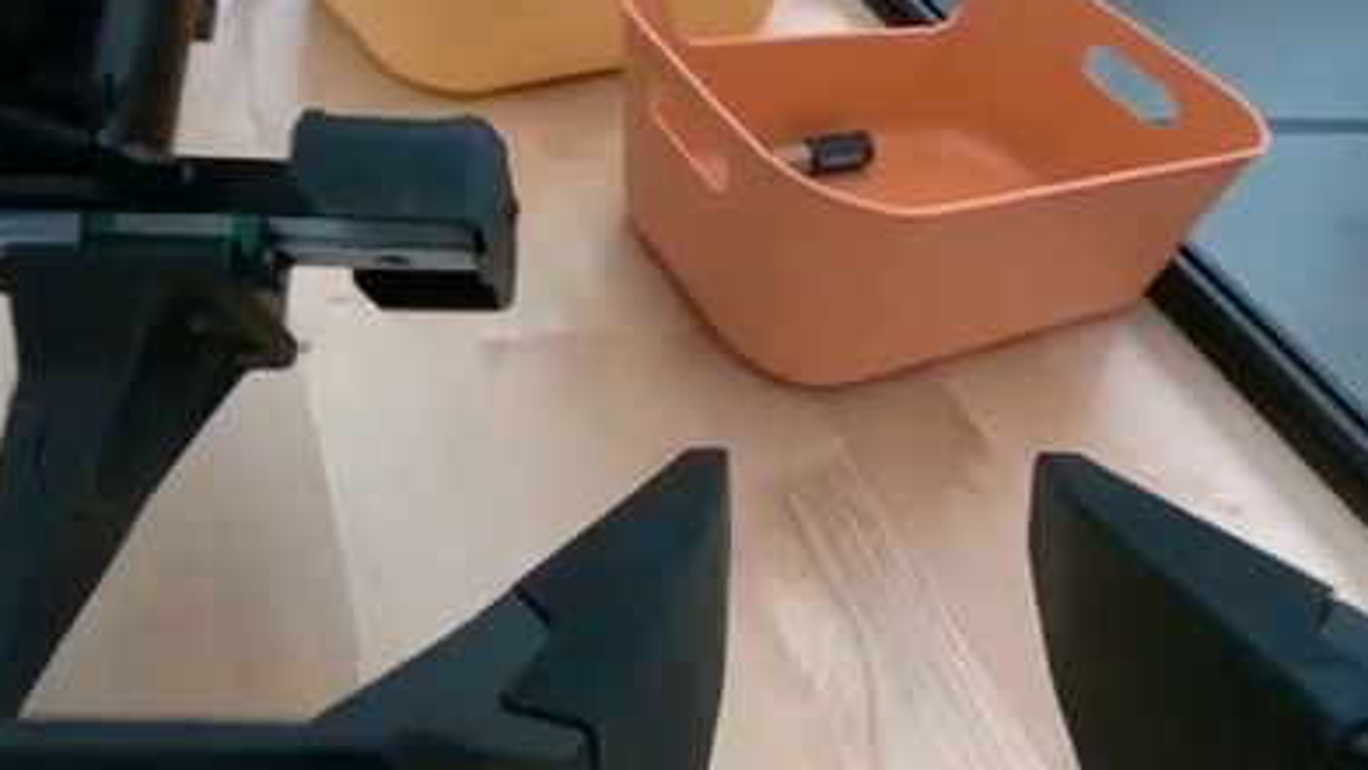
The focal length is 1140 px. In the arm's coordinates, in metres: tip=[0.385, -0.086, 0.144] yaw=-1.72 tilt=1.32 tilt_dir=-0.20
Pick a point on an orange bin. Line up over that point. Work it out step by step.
Orange bin: at (932, 162)
Where the gripper would land: below the picture
Gap right in the picture ≈ 0.079 m
Gap up in the picture ≈ 0.334 m
Picture right, in the arm's axes = (cos(yaw), sin(yaw)) = (cos(-1.72), sin(-1.72)) = (-0.149, -0.989)
Picture up, in the arm's axes = (-sin(yaw), cos(yaw)) = (0.989, -0.149)
Move = gap right × picture right + gap up × picture up = 0.079 × (-0.149, -0.989) + 0.334 × (0.989, -0.149) = (0.319, -0.128) m
Target = tip + move = (0.385, -0.086) + (0.319, -0.128) = (0.704, -0.214) m
Distance to move = √(0.319² + (-0.128)²) = 0.344 m
Lined up before moving (within 0.02 m)? 0.344 ≥ 0.02, so no
